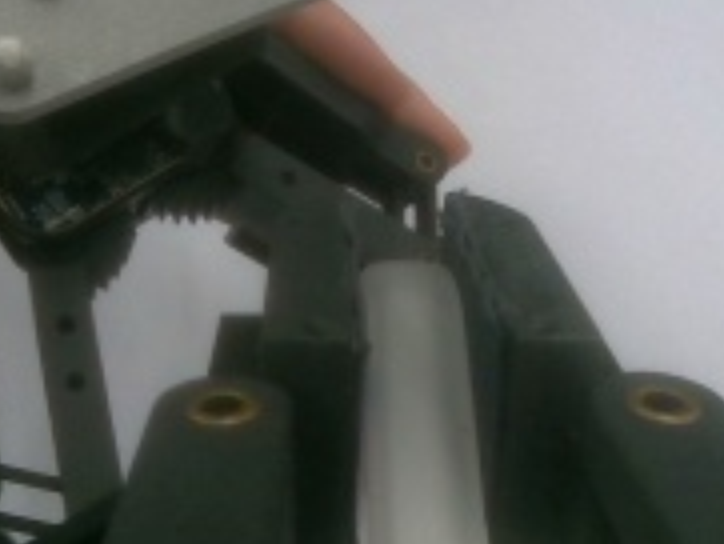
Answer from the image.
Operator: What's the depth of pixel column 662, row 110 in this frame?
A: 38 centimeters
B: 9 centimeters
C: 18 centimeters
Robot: A
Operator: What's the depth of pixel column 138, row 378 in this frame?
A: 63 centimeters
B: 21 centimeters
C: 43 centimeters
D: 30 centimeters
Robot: D
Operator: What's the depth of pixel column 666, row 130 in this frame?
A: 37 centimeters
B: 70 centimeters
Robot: A
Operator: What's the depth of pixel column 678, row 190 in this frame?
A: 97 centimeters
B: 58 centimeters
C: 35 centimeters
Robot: C
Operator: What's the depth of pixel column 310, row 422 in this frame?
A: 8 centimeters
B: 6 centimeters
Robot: A
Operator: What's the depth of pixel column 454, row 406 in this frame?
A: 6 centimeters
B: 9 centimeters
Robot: B
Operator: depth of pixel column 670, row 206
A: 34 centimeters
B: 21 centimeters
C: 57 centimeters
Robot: A
